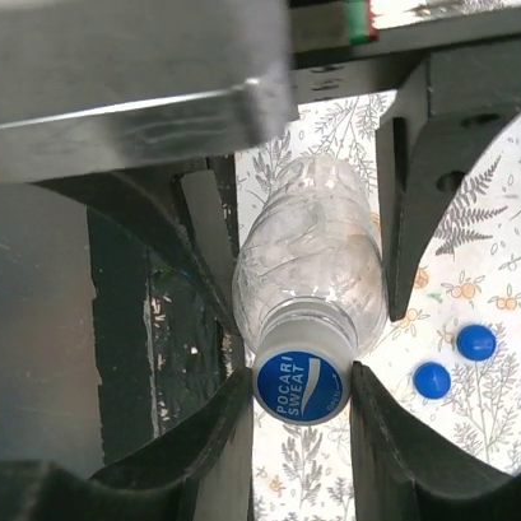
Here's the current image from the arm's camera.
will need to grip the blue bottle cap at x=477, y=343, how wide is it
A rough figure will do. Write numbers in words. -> Thirty-one millimetres
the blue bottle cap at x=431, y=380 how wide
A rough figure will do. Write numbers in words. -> Thirty-one millimetres
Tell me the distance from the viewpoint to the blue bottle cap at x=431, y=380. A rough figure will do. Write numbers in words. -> Four hundred sixteen millimetres
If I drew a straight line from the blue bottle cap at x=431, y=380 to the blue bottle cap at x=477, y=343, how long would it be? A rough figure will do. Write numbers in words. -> Forty-eight millimetres
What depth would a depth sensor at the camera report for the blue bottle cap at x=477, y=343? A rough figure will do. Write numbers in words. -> Four hundred eleven millimetres
